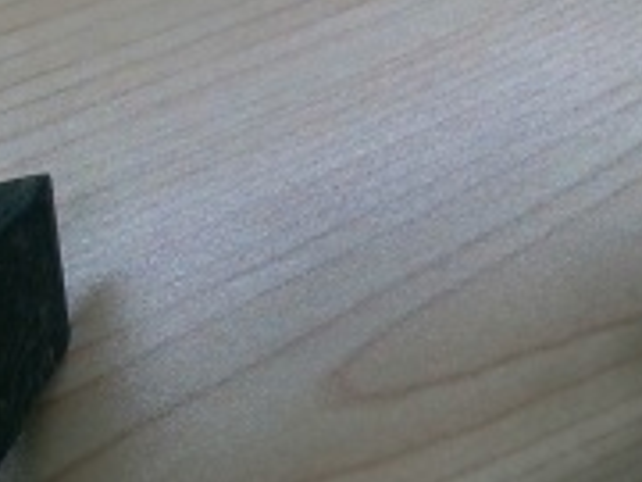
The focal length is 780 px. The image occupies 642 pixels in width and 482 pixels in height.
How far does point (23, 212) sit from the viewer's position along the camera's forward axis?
0.08 meters

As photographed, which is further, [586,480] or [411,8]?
[411,8]

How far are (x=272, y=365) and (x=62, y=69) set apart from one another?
58 millimetres

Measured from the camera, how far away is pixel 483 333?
105mm

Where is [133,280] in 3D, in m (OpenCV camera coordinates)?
(-0.026, 0.005, 0.107)

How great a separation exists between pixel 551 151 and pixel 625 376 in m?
0.03

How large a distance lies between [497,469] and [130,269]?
5.5 centimetres

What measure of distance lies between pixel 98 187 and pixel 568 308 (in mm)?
69

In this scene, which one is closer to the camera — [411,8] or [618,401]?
[618,401]

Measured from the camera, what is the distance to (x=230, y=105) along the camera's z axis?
11.8 cm

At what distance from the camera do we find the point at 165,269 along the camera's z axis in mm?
108

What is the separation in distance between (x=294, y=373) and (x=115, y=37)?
0.06m

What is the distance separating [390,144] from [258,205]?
0.072ft

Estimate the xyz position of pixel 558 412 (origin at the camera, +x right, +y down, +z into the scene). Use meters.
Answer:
(0.030, 0.022, 0.102)

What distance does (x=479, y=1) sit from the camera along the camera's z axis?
12.6 centimetres

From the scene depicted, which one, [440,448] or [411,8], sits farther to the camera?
[411,8]

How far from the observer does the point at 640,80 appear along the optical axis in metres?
0.12

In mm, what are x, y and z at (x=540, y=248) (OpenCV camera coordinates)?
(31, 1, 110)

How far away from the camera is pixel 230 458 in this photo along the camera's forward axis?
3.89 inches

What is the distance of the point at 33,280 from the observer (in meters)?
0.09

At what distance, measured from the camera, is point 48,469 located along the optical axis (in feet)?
0.32
